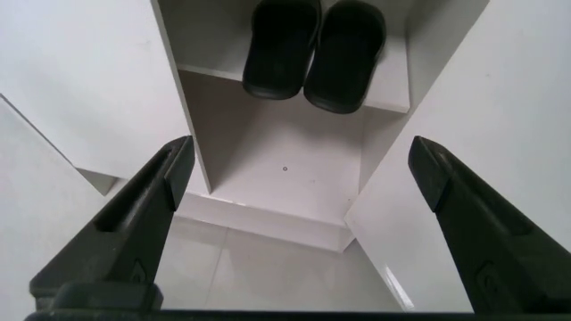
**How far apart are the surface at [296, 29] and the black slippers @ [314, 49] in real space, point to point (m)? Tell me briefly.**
Taking depth into account, the surface at [296, 29] and the black slippers @ [314, 49] are 0.031 m apart.

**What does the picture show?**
An open white cabinet with a pair of black shoes or slippers on a shelf, seen between the dark jaws of a gripper.

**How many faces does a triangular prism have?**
Five

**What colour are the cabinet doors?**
White

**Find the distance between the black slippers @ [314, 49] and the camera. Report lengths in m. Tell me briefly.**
From where the picture was taken, the black slippers @ [314, 49] is about 0.335 m away.

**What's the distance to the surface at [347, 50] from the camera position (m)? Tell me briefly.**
Relative to the camera, the surface at [347, 50] sits at a depth of 0.325 m.

